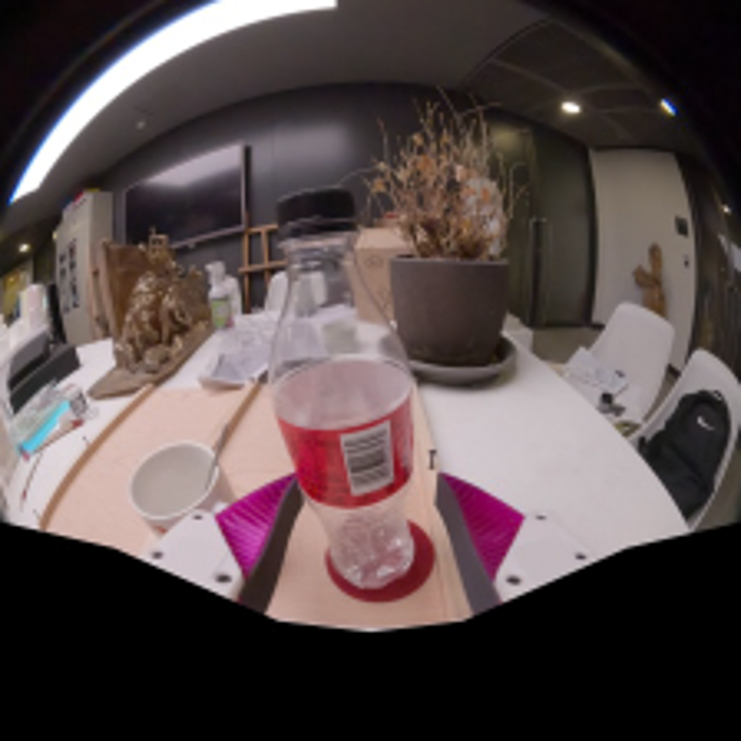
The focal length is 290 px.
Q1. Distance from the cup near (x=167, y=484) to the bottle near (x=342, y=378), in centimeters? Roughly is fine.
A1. Approximately 22 cm

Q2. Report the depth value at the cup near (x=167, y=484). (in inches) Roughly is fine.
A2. Approximately 8 in

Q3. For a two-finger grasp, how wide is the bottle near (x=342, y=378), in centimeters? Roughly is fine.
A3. Approximately 5 cm

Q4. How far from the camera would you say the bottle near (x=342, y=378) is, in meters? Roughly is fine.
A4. Approximately 0.10 m

